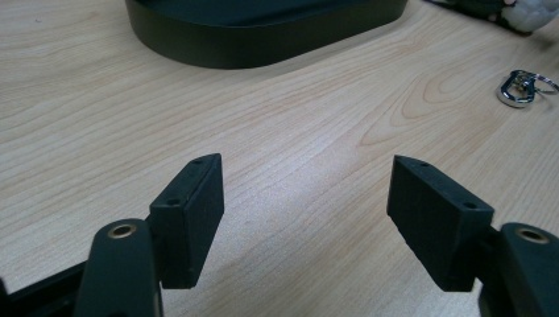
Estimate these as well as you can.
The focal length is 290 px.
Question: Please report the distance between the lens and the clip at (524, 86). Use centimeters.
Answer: 22.0

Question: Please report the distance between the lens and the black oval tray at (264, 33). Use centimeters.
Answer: 19.4

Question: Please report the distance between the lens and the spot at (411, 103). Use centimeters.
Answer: 20.3

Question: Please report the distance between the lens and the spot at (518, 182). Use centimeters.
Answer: 16.7

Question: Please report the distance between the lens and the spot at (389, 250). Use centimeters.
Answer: 13.0

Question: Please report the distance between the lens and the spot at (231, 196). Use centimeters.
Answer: 13.8

